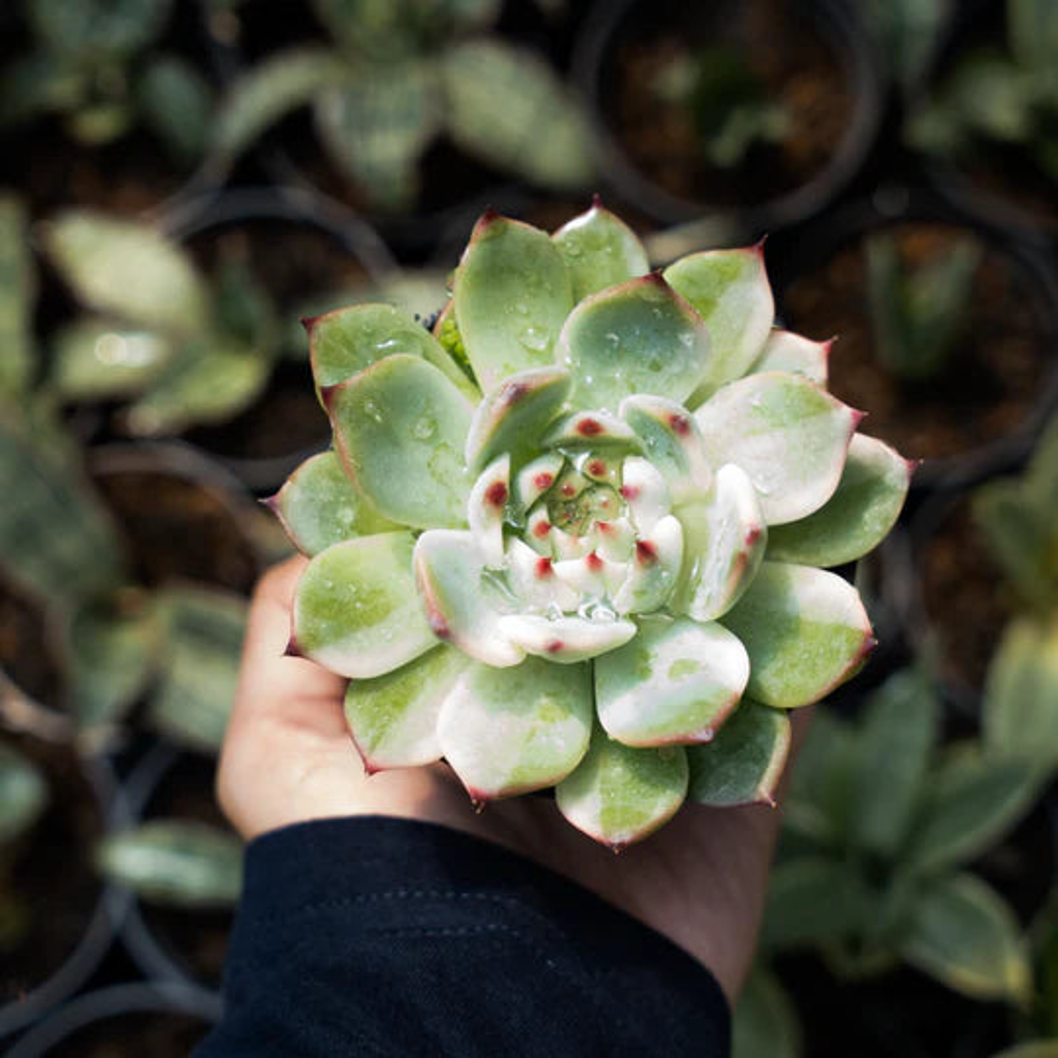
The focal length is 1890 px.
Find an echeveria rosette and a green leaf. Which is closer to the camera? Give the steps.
Echeveria rosette: at (584, 528), depth ≈ 36.3 cm
Green leaf: at (894, 761), depth ≈ 49.3 cm
Comparison: 36.3 < 49.3
Closer: echeveria rosette
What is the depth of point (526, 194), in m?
0.653
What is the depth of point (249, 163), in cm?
66.9
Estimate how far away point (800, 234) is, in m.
0.637
